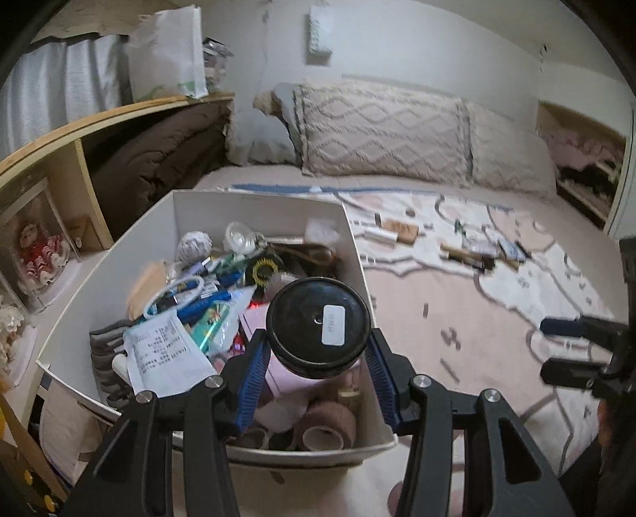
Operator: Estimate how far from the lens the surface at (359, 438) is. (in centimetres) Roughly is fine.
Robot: 15 cm.
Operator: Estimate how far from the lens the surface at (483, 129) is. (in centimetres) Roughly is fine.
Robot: 72 cm.
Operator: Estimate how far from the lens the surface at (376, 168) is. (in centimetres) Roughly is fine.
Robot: 78 cm.
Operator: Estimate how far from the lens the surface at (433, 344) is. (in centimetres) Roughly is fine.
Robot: 28 cm.
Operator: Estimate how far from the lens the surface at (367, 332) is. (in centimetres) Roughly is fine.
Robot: 10 cm.
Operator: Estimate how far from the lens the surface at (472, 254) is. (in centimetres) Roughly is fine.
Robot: 40 cm.
